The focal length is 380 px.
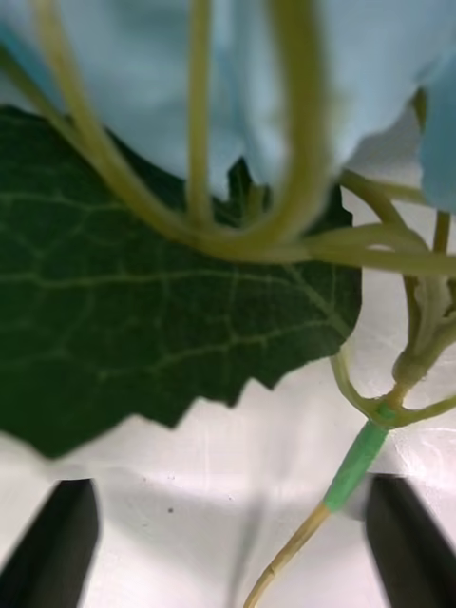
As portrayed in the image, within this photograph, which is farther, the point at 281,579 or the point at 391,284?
the point at 281,579

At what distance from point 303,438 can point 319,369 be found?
0.020 meters

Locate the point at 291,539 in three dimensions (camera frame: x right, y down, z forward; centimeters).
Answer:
(2.0, 6.8, 10.8)

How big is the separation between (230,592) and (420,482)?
0.229ft

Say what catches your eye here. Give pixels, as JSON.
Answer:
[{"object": "large serrated green leaf", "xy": [142, 313]}]

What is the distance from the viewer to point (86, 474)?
10.8 centimetres

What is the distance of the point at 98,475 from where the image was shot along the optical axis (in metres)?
0.108

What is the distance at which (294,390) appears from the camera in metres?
0.092

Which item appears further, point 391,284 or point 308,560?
point 308,560

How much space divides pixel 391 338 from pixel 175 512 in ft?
0.258

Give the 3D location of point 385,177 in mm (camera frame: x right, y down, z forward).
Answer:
(33, -26, 75)

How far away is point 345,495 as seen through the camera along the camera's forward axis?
96 mm

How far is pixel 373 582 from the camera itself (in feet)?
0.363

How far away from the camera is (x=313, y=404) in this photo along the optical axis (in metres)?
0.093

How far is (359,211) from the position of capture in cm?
7.8

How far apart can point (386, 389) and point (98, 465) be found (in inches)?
3.18

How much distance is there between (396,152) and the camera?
73 mm

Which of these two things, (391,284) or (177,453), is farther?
(177,453)
